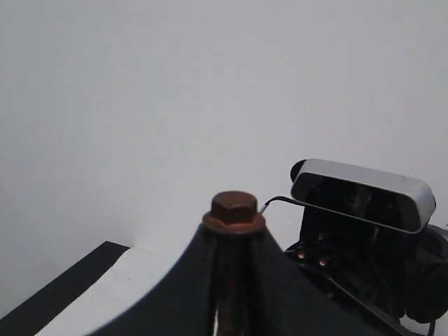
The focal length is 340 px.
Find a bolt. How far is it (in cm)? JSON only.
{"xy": [234, 211], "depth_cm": 9.9}
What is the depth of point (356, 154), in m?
0.602
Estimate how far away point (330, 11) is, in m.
0.549
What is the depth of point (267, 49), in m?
0.591
